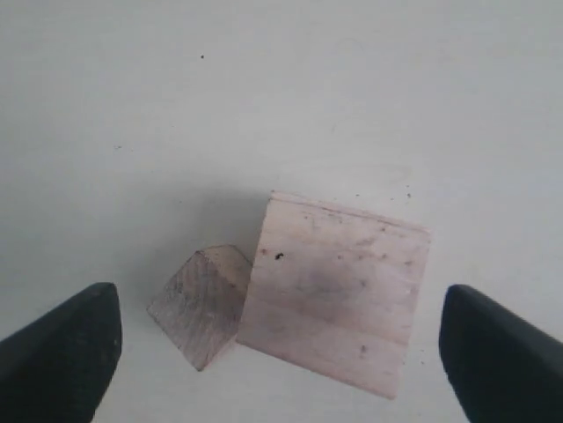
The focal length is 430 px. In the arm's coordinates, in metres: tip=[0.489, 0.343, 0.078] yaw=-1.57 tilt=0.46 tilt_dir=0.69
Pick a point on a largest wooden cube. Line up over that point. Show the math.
Largest wooden cube: at (337, 277)
Where the gripper would land: (309, 281)
Offset right in the image: about 0.009 m
Offset up in the image: about 0.003 m
Image right, in the arm's axes = (cos(yaw), sin(yaw)) = (cos(-1.57), sin(-1.57)) = (0.001, -1.000)
Image up, in the arm's axes = (-sin(yaw), cos(yaw)) = (1.000, 0.001)
Move = offset right * image right + offset up * image up = 0.009 * (0.001, -1.000) + 0.003 * (1.000, 0.001) = (0.003, -0.009) m
Goal = tip + move = (0.489, 0.343) + (0.003, -0.009) = (0.492, 0.334) m
Distance to move = sqrt(0.003^2 + (-0.009)^2) = 0.009 m
Lined up to begin with (within 0.02 m)? 0.009 < 0.02, so yes
